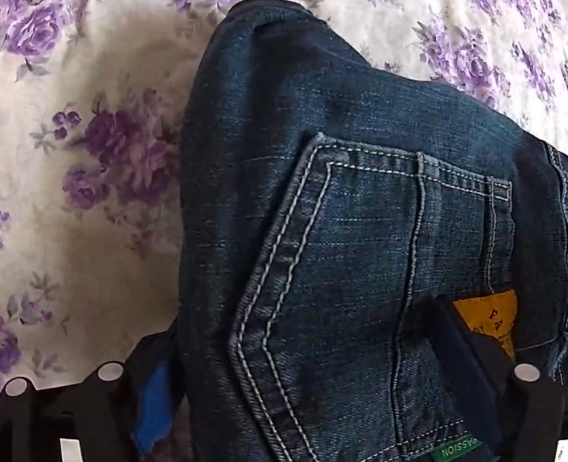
Range to the folded pants @ (378, 270)?
Answer: around 0.099 m
Give the depth of the point at (239, 382) relative to the camera.
Answer: around 0.084 m
Depth reading at the point at (272, 21)?
Answer: around 0.099 m
Would the point at (193, 4) be more than 0.3 m from the camera in this shot? (Y/N)
Answer: N
Distance of the point at (469, 335) from the lens?
Answer: around 0.087 m
Is distance camera to the point at (342, 138) smaller than 0.04 m? (Y/N)
Answer: N
Depth reading at the point at (331, 166)?
Answer: around 0.093 m
From this vantage point, how far off is the point at (56, 297)?
Answer: around 0.093 m
